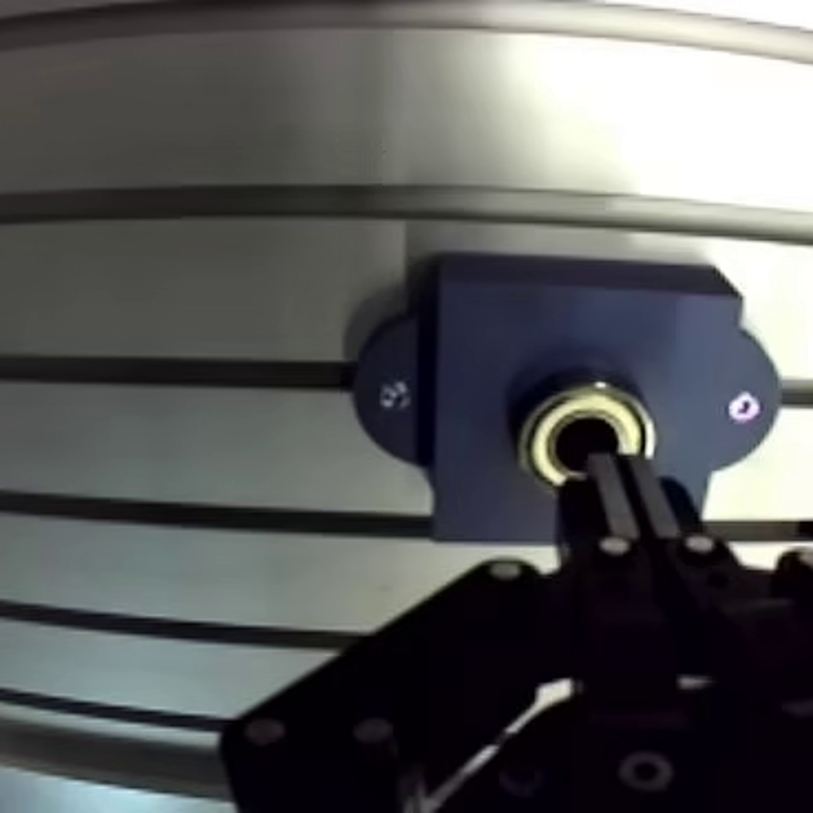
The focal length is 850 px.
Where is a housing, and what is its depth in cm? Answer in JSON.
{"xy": [484, 347], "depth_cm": 20.4}
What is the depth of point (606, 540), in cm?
13.9
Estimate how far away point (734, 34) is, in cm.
19.8
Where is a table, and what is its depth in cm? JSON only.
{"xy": [89, 270], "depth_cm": 21.9}
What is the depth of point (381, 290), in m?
0.224
